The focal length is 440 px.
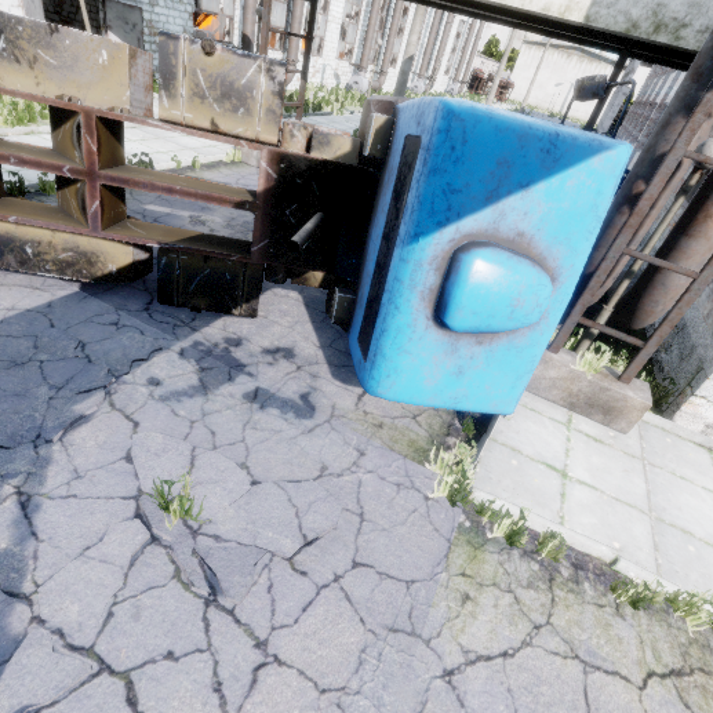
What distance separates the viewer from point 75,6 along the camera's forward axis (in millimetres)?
19896

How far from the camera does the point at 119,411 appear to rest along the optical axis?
4472mm

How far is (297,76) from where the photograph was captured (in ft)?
89.3

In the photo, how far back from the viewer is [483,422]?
5.73 m

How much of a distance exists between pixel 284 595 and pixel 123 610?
3.81ft

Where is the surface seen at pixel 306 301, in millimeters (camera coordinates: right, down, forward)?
(-816, -877, 7210)

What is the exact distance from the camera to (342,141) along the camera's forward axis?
564 cm

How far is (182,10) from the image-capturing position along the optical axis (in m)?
18.5

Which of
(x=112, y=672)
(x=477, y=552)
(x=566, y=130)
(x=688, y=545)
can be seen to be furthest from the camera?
(x=688, y=545)

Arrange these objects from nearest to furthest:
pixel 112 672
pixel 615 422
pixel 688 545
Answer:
pixel 112 672
pixel 688 545
pixel 615 422

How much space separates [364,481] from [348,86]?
111ft

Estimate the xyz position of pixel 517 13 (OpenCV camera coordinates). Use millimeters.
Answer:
(3126, -6653, 9035)

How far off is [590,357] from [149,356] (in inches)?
224

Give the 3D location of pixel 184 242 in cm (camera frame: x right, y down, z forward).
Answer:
(-228, -149, 584)

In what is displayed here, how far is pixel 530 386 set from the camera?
256 inches

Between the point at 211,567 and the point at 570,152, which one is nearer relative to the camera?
the point at 211,567

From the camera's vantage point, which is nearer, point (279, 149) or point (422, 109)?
point (422, 109)

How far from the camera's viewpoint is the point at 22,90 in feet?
16.2

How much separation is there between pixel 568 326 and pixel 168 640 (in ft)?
19.1

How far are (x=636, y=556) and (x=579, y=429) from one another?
190 centimetres

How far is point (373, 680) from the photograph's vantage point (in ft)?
10.0

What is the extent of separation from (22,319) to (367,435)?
4.39 meters

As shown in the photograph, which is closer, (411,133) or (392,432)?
(411,133)
